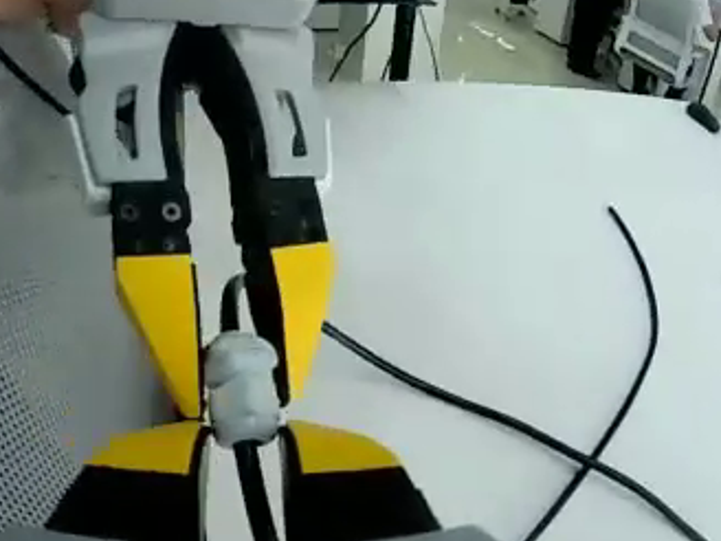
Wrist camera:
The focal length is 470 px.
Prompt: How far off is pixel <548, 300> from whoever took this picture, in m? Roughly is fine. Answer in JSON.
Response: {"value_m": 0.37}

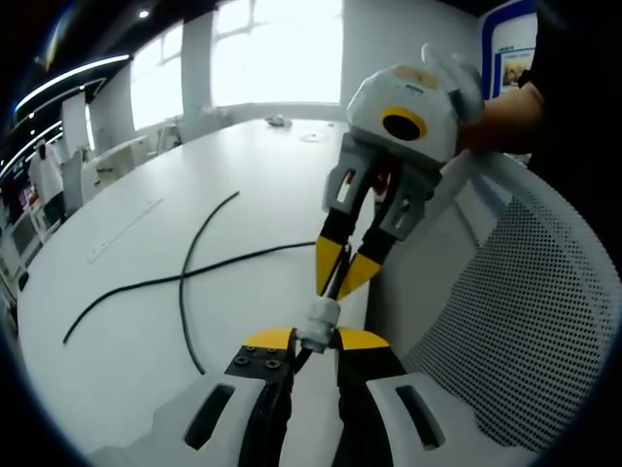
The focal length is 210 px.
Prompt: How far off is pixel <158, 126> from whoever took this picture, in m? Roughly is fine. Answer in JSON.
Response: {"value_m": 2.31}

